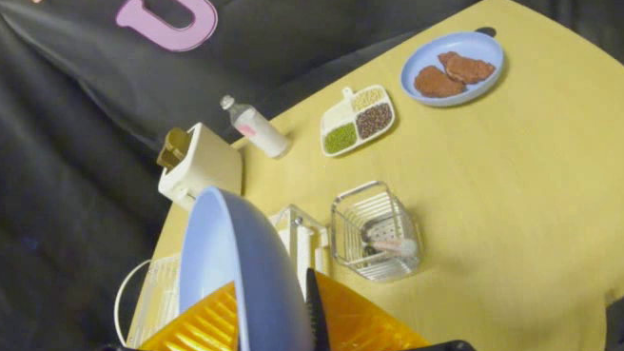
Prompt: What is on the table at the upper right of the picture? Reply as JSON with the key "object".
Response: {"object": "blue plate with two brown pieces that look like meat"}

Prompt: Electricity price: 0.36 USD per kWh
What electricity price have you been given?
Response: The electricity price is 0.36 USD per kWh.

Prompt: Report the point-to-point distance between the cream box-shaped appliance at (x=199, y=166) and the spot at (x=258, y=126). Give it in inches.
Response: Just about 6.2 inches.

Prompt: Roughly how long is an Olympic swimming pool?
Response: 50 metres

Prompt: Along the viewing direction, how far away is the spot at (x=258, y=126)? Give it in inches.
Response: Estimated at 25.3 inches.

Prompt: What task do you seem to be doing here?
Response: I seem to be moving a blue dish to or from the white rack on the table.

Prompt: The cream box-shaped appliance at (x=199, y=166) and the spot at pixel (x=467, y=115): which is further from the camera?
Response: The cream box-shaped appliance at (x=199, y=166) is more distant.

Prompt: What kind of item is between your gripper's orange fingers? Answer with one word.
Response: Dish

